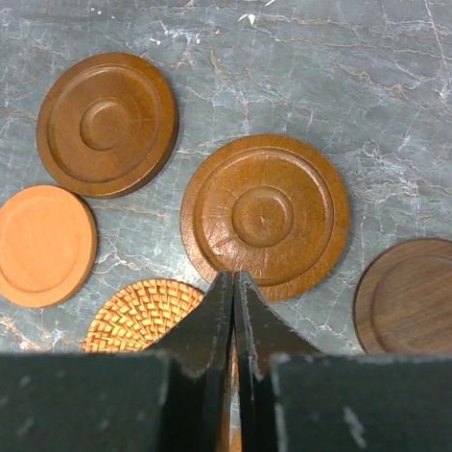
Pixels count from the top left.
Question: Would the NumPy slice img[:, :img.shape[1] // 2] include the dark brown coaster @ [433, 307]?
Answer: No.

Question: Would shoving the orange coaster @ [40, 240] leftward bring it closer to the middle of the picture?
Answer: No.

